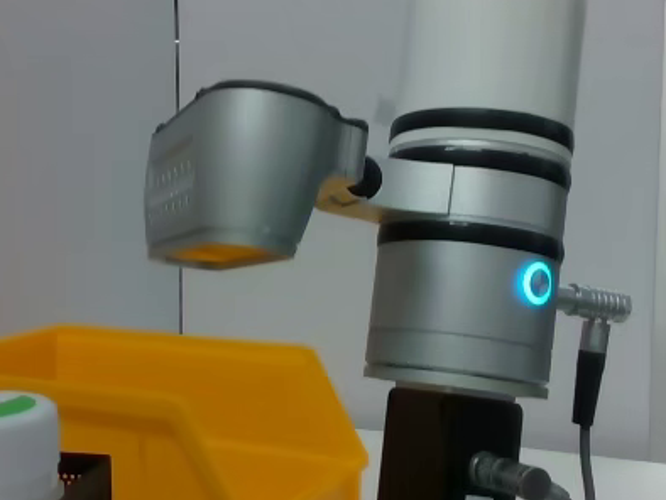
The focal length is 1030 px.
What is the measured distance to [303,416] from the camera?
1.890ft

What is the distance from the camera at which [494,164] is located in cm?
35.9

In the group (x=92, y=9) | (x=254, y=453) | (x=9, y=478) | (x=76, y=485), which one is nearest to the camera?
(x=9, y=478)

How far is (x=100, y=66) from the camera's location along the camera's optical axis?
2.648ft

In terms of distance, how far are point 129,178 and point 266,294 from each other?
16.1cm

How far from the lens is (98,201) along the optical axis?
80.7 cm

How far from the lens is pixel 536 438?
0.84 metres

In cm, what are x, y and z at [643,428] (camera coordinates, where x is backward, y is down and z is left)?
(-82.2, 13.9, -24.0)

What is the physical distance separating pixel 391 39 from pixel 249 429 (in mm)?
399

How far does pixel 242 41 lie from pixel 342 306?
24.8 cm

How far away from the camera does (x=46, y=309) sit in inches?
29.24

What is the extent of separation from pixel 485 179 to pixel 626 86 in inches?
19.36

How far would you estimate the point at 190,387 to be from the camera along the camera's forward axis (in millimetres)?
603

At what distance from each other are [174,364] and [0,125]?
220mm

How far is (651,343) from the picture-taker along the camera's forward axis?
81.7cm

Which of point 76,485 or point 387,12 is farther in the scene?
point 387,12

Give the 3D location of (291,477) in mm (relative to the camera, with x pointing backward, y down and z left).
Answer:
(-572, 127, 23)

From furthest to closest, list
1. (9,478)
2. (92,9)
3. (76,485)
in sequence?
1. (92,9)
2. (76,485)
3. (9,478)

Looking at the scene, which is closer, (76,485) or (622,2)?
(76,485)

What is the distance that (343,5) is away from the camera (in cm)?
87.1

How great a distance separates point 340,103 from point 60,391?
46.1 centimetres

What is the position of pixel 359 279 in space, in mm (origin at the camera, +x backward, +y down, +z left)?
(-884, 25, -22)

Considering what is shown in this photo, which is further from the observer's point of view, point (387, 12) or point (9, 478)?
point (387, 12)
